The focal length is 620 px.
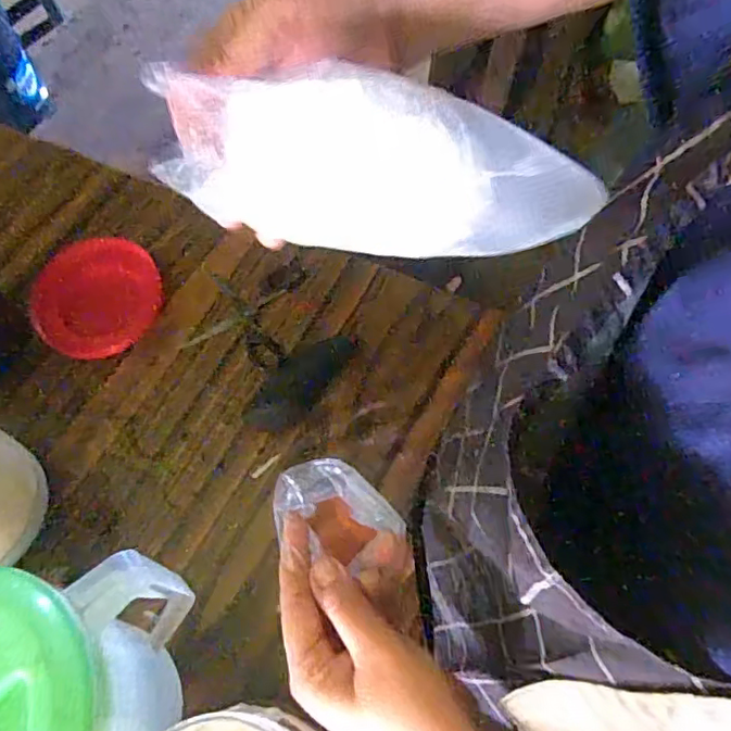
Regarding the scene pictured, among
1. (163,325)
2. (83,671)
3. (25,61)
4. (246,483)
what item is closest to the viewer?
(83,671)

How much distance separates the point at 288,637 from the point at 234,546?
0.989 feet

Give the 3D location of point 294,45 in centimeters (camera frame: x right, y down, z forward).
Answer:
(-3.0, -13.4, 25.1)

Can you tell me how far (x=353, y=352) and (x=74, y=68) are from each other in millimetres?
1750

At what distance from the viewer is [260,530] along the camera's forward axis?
0.59 m

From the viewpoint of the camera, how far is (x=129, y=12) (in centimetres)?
210.2

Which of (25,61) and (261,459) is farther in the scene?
(25,61)

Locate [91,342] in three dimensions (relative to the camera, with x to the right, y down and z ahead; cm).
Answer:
(-29.7, -2.5, 64.3)

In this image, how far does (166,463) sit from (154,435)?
33 millimetres

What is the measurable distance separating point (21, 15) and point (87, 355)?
5.280 feet

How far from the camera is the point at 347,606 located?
0.976ft

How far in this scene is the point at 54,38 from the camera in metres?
1.74

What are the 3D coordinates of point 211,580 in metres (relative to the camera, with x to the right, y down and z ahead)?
(-0.143, 0.197, 0.566)

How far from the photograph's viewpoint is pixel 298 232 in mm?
268

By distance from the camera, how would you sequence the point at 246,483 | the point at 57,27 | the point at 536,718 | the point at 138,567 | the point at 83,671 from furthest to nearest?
1. the point at 57,27
2. the point at 246,483
3. the point at 138,567
4. the point at 83,671
5. the point at 536,718

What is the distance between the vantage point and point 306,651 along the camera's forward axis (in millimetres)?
291

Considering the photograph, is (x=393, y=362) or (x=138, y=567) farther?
(x=393, y=362)

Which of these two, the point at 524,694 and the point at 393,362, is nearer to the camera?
the point at 524,694

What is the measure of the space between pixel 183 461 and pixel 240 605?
0.487 feet

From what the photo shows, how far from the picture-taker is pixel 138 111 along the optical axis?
2.03 meters

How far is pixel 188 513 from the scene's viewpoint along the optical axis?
59.3 cm

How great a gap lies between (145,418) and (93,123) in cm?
166.8

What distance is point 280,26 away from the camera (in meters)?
0.24
